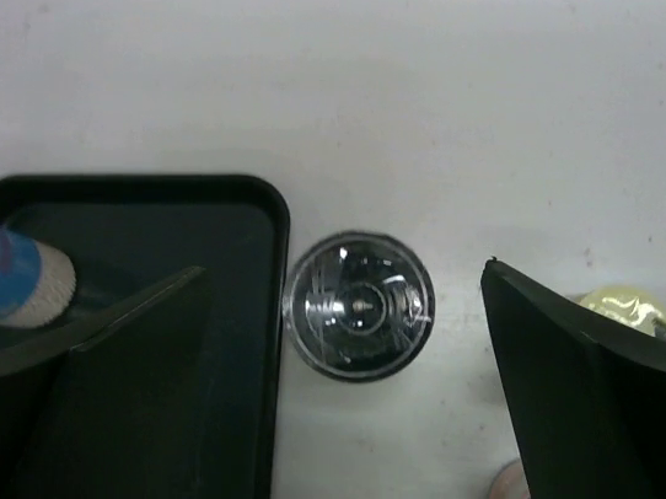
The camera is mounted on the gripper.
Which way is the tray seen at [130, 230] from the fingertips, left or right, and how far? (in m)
I'd say 0.164 m left.
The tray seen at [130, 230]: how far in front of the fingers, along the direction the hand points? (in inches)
I'd say 5.5 in.
